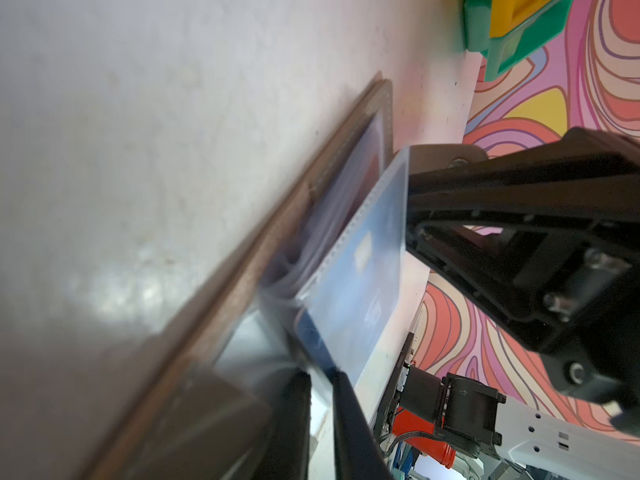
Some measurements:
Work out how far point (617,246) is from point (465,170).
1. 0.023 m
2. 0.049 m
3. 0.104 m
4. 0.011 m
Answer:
2. 0.049 m
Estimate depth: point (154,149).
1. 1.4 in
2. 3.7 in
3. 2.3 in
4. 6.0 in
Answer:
1. 1.4 in
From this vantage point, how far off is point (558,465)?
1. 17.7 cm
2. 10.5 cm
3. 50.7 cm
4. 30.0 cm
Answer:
4. 30.0 cm
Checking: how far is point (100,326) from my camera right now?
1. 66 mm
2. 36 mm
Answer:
2. 36 mm
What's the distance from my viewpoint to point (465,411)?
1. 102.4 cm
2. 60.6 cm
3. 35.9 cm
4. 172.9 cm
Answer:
3. 35.9 cm
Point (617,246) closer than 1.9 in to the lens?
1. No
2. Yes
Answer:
1. No
